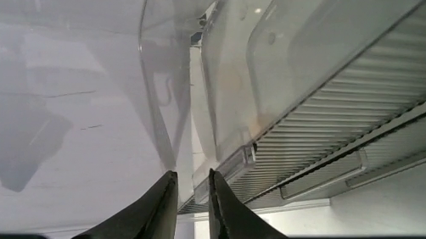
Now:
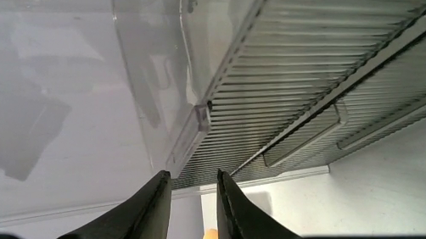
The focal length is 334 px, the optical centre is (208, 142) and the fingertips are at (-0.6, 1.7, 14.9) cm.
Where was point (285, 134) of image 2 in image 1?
[305, 172]
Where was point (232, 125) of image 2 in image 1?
[269, 162]
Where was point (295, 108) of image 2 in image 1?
[317, 151]
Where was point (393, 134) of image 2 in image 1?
[395, 175]
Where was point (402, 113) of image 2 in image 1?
[409, 160]
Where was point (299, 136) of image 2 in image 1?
[319, 174]
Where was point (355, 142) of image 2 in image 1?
[363, 182]
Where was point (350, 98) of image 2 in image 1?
[371, 147]
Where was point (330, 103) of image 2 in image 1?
[353, 150]
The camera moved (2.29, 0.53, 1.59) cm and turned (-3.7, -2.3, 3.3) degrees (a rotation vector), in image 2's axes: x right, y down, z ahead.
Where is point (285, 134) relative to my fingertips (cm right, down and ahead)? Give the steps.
In image 1: (305, 172)
Lens distortion: small
Without the rotation = (305, 172) rotated by (3.7, 2.3, -3.3) degrees = (320, 145)
Shift in x = 320 − 285 = 35 px
Pixels from centre = 320 − 208 = 112 px
Depth = (focal length × move right − pixels from centre × move ahead) / shift = (334 × 2.29 − 112 × 1.59) / 35 = (764.86 − 178.08) / 35 = 586.78 / 35 = 16.8 cm
Right of the camera = (x − centre x) × depth / focal length = (285 − 208) × 16.8 / 334 = 3.9 cm
Down from the camera = (y − centre y) × depth / focal length = (134 − 142) × 16.8 / 334 = -0.4 cm
From the fingertips = (right, down, depth) − fingertips = (3.9, -0.4, 16.8) − (-0.6, 1.7, 14.9) = (4.5, -2.1, 1.9) cm
Between the fingers? no
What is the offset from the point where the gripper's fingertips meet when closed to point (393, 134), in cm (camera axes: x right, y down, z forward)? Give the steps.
In image 1: (395, 175)
Lens distortion: small
Without the rotation = (395, 175) rotated by (3.7, 2.3, -3.3) degrees = (413, 142)
Shift in x = 413 − 393 = 20 px
Pixels from centre = 413 − 208 = 205 px
Depth = (focal length × move right − pixels from centre × move ahead) / shift = (334 × 2.29 − 205 × 1.59) / 20 = (764.86 − 325.95) / 20 = 438.91 / 20 = 21.9 cm
Right of the camera ≈ 12.3 cm
Down from the camera ≈ -0.5 cm
From the fingertips = (right, down, depth) − fingertips = (12.3, -0.5, 21.9) − (-0.6, 1.7, 14.9) = (12.9, -2.2, 7.0) cm
Between the fingers? no
